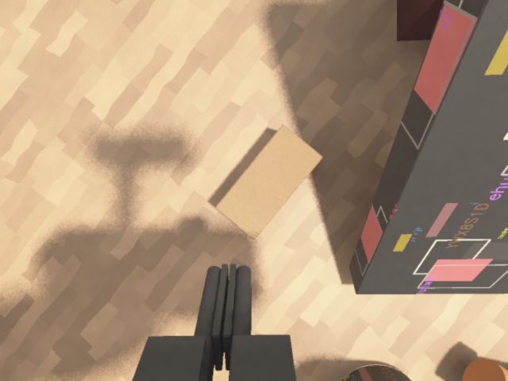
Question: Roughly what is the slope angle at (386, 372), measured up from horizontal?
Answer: Approx. 90°

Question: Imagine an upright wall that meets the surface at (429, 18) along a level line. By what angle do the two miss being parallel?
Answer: Approx. 0°

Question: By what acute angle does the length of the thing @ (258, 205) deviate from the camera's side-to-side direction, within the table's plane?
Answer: Approx. 51°

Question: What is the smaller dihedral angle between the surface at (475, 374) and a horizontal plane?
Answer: Approx. 90°

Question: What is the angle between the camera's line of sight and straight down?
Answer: Approx. 3°

